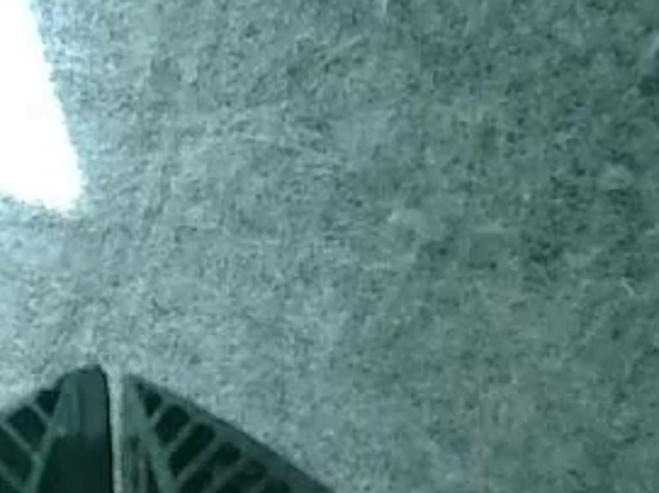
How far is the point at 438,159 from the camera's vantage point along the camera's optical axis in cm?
22.9

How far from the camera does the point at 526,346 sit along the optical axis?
24.0 centimetres

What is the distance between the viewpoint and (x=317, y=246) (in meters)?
0.230

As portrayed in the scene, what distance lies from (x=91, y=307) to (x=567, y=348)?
10.1 cm

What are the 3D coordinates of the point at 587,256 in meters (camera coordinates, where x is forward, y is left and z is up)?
(0.237, -0.052, -0.002)

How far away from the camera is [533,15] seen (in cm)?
22.4

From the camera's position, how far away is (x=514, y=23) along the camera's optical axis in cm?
22.4

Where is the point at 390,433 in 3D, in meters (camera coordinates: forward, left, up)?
(0.240, -0.013, -0.040)

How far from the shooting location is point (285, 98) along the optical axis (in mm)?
223

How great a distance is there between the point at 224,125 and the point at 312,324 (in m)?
0.046

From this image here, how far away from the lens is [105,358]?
231 mm

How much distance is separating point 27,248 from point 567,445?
0.123 metres

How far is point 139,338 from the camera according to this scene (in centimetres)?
23.1

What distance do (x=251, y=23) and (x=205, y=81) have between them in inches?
0.58

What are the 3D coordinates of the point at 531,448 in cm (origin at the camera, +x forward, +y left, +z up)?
(24.5, -4.3, -4.3)

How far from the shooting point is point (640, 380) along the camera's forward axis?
244 mm

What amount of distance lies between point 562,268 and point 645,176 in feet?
0.081

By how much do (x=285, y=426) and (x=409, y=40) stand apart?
85 millimetres
